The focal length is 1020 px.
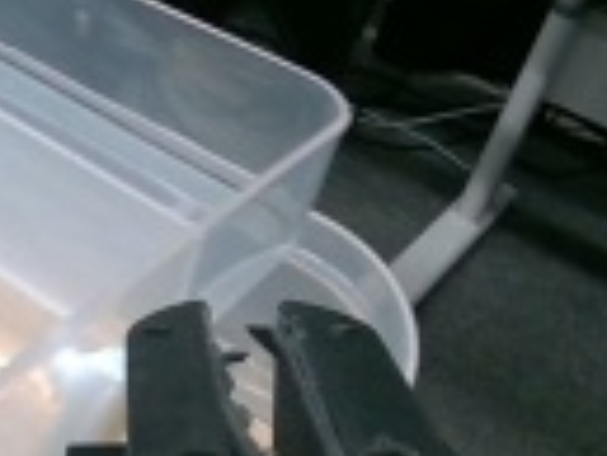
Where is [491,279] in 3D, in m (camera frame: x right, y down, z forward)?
(0.278, 0.081, 1.601)

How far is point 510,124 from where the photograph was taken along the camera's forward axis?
1.564m

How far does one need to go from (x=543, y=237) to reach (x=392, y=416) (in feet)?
5.524

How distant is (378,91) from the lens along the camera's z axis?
193.9 centimetres

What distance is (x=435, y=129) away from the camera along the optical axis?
6.139 ft

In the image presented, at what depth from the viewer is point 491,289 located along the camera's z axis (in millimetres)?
1587

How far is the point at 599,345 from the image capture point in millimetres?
1548

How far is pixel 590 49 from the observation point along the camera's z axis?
4.923ft

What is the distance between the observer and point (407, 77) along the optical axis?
1.995 m

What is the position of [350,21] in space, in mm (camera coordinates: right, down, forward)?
(73, -353, 1826)

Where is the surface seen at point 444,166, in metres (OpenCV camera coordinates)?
(0.233, -0.101, 1.817)

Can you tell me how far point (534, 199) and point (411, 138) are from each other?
0.231 metres

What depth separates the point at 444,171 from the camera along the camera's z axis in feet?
5.905

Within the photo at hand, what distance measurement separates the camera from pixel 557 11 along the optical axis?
1465 millimetres
